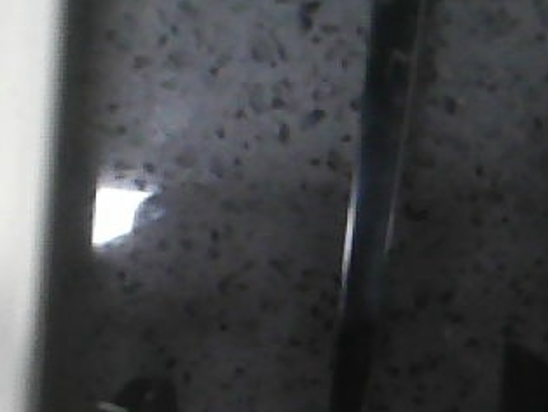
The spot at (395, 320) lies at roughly 14 cm from the camera.
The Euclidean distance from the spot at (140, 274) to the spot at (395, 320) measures 4 cm.
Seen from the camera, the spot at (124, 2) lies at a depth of 13 cm.
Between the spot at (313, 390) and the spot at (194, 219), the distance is 3 cm.
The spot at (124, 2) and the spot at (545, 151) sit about 7 cm from each other.
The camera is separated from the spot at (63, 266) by 14 cm.
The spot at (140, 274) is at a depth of 14 cm.
